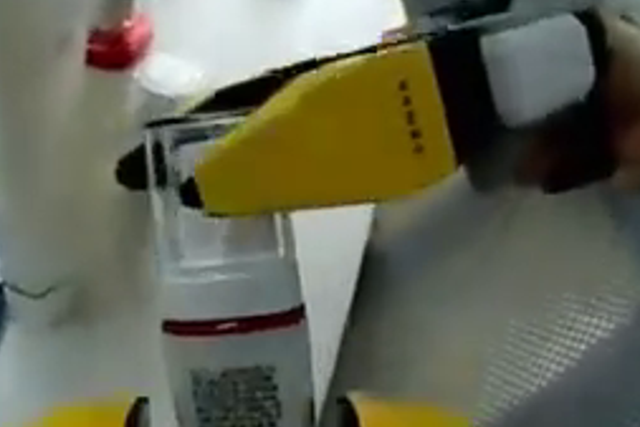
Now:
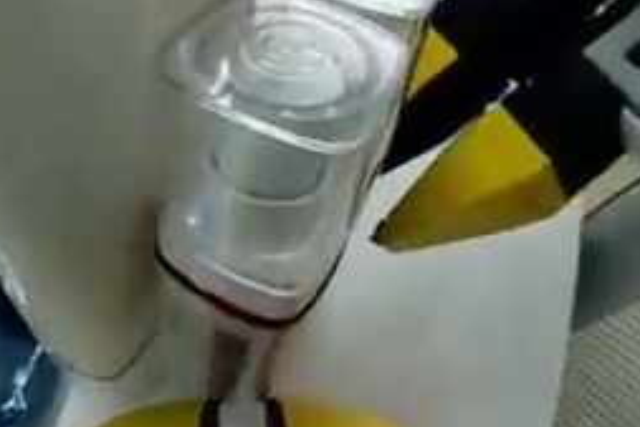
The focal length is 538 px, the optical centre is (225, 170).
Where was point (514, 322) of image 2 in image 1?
[305, 295]
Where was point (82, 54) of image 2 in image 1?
[54, 109]
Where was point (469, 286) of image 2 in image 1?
hidden
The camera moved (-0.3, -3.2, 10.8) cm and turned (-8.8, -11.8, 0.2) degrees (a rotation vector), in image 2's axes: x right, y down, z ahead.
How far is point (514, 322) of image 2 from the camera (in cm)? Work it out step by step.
Same point in image 1: (305, 295)
Lens distortion: too large to triangulate
Estimated depth ≈ 17.3 cm
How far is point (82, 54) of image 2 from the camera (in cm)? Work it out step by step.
Same point in image 1: (54, 109)
Lens distortion: too large to triangulate
Estimated depth ≈ 6.1 cm
